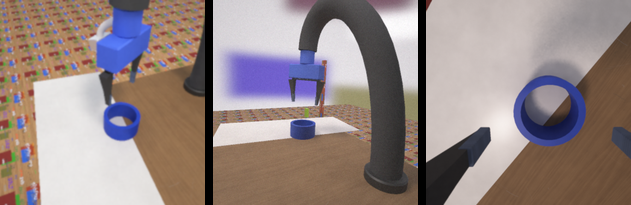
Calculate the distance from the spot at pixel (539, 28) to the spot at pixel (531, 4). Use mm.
32 millimetres
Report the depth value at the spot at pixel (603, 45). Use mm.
199 millimetres
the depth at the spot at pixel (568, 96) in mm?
222 millimetres
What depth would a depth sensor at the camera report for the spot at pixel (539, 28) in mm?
202 millimetres
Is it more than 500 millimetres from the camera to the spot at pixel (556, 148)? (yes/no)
No
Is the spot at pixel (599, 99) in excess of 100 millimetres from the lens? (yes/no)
Yes
